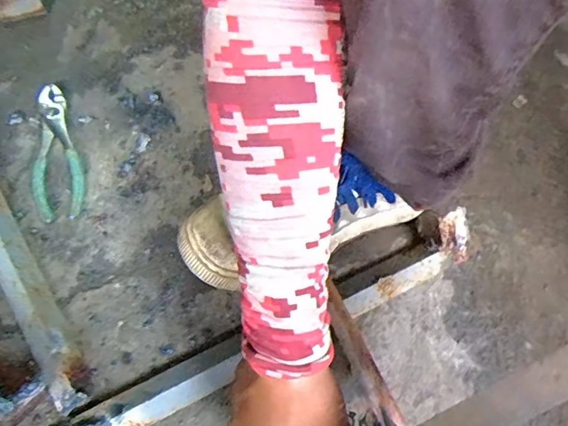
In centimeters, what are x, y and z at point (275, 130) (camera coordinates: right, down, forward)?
(-0.5, -4.3, 24.6)

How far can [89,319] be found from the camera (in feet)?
1.47

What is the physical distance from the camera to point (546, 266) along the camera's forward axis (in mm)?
486

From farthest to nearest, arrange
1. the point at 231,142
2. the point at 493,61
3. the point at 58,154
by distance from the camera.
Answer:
the point at 58,154, the point at 231,142, the point at 493,61

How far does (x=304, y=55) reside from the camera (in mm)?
241

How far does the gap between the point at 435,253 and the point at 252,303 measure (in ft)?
0.82

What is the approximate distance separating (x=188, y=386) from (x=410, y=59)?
1.051ft

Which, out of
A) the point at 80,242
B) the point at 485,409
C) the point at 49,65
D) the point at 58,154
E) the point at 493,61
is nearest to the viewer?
the point at 493,61

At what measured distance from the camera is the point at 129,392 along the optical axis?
405 millimetres

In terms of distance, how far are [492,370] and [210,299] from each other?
271 mm

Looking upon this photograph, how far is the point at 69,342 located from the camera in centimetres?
42.1

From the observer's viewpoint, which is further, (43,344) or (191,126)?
(191,126)

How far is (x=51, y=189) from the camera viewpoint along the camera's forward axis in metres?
0.52

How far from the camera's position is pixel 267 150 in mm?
248

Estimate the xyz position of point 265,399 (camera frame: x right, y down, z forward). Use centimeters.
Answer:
(-1.2, 11.6, 29.3)

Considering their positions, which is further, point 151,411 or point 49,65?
point 49,65

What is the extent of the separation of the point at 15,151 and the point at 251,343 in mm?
436

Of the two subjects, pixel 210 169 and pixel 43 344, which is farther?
pixel 210 169

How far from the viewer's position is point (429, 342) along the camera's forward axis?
1.455 ft

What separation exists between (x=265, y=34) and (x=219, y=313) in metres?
0.29

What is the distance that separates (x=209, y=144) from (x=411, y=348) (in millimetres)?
317

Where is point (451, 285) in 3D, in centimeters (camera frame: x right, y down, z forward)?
(16.8, 7.3, 47.3)

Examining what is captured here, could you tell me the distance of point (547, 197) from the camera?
0.53 meters
